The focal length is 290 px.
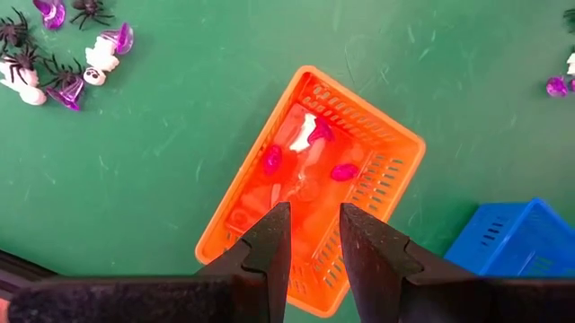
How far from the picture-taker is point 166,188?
0.797ft

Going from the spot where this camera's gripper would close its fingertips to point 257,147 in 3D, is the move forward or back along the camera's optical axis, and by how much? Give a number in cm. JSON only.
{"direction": "forward", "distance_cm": 8.5}

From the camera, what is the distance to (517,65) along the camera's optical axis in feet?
0.96

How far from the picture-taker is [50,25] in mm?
215

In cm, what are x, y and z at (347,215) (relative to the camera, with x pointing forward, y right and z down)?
(9.4, 1.8, 1.7)

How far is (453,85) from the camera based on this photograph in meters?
0.28

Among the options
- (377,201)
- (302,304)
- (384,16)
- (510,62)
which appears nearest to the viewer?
(302,304)

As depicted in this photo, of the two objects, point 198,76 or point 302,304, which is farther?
point 198,76

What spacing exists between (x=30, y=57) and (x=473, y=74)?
37.7 centimetres

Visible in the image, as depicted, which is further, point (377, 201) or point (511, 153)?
point (511, 153)

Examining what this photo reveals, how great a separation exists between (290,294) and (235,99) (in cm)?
16.1

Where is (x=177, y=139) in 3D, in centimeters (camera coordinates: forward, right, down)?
(24.1, -9.3, -2.1)

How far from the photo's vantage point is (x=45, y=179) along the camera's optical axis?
0.23 meters

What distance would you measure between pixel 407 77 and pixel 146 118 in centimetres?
23.4

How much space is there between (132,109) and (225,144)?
7.9 centimetres

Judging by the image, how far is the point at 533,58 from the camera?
29.5 centimetres

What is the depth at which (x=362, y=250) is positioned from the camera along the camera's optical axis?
0.267 ft

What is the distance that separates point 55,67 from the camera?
217 millimetres

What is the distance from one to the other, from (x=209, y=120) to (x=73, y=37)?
0.12 meters

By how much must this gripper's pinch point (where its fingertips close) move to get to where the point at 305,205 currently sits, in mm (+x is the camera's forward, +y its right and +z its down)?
(153, 3, 18)

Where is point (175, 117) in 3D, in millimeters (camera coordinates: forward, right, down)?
(239, -94, -39)

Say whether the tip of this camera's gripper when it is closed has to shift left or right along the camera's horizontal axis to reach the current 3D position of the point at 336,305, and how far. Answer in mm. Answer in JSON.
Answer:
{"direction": "right", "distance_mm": 24}

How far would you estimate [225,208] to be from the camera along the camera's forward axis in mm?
193

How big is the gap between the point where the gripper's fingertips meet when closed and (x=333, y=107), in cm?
13.6

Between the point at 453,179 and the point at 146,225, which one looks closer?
the point at 146,225

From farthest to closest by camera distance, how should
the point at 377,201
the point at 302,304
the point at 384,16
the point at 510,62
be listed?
the point at 510,62 → the point at 384,16 → the point at 377,201 → the point at 302,304

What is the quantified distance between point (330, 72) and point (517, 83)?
201 mm
